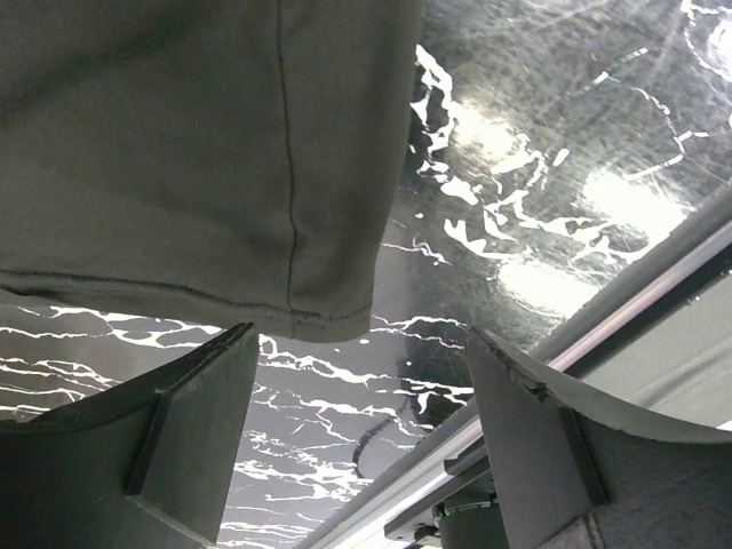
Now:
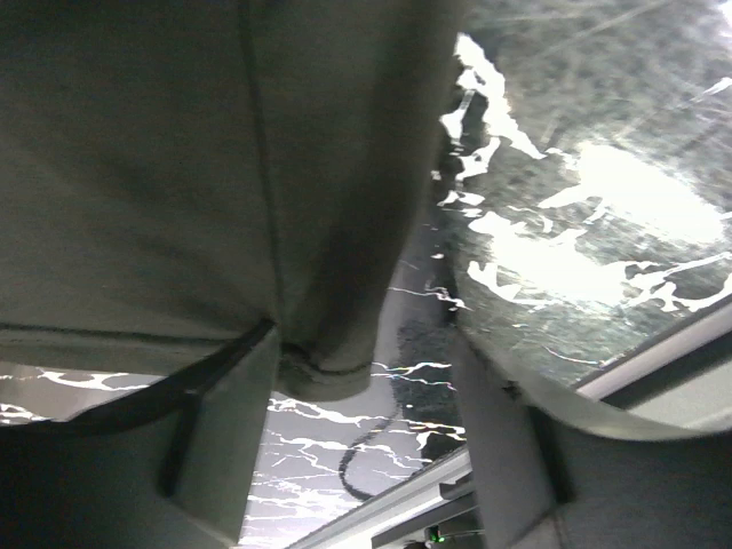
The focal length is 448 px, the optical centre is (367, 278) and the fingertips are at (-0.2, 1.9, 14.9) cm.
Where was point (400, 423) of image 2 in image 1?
[402, 383]
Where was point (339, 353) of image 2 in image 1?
[343, 302]
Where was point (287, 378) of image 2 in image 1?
[303, 330]
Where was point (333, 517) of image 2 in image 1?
[347, 498]
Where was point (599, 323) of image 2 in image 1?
[556, 275]
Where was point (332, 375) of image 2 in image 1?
[342, 321]
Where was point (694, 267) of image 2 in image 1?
[619, 222]
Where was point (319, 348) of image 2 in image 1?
[327, 301]
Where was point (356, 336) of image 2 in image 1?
[356, 286]
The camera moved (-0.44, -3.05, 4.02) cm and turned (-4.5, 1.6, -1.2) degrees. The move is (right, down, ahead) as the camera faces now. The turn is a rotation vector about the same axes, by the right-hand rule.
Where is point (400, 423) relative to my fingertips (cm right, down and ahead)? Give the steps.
In image 1: (402, 383)
Lens distortion: small
Without the rotation = (402, 383) rotated by (4.5, -1.6, 1.2) degrees = (387, 347)
Parallax in y = 347 - 423 = -76 px
Pixels from centre = 347 - 278 = 69 px
Depth = (focal length * move down - pixels from centre * move ahead) / parallax = (448 * (-3.05) - 69 * 4.02) / (-76) = (-1366.4 - 277.38) / (-76) = -1643.78 / (-76) = 21.6 cm
Right of the camera = (x - centre x) * depth / focal length = (400 - 367) * 21.6 / 448 = 1.6 cm
Down from the camera = (y - centre y) * depth / focal length = (423 - 278) * 21.6 / 448 = 7.0 cm
Offset = (right, down, depth) - fingertips = (1.6, 7.0, 21.6) - (-0.2, 1.9, 14.9) = (1.8, 5.1, 6.7) cm
Is that point where the fingertips would close? no
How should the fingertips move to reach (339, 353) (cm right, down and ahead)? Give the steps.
In image 1: (343, 302)
Lens distortion: small
Without the rotation = (343, 302) rotated by (4.5, -1.6, 1.2) degrees = (330, 266)
Parallax in y = 266 - 353 = -87 px
Pixels from centre = 266 - 278 = -12 px
Depth = (focal length * move down - pixels from centre * move ahead) / parallax = (448 * (-3.05) - (-12) * 4.02) / (-87) = (-1366.4 - (-48.24)) / (-87) = -1318.16 / (-87) = 15.2 cm
Right of the camera = (x - centre x) * depth / focal length = (339 - 367) * 15.2 / 448 = -0.9 cm
Down from the camera = (y - centre y) * depth / focal length = (353 - 278) * 15.2 / 448 = 2.5 cm
Offset = (right, down, depth) - fingertips = (-0.9, 2.5, 15.2) - (-0.2, 1.9, 14.9) = (-0.7, 0.6, 0.3) cm
Is that point where the fingertips would close? yes
